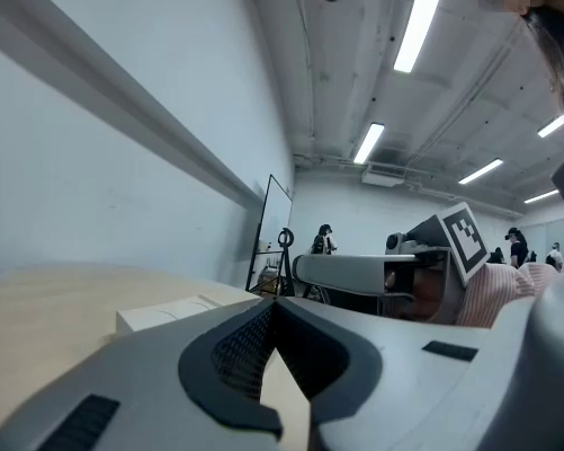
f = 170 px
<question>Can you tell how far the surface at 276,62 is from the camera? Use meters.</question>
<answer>1.55</answer>
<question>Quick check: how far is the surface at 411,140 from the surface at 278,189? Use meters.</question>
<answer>2.93</answer>
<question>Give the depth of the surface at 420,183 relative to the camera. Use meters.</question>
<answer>3.36</answer>
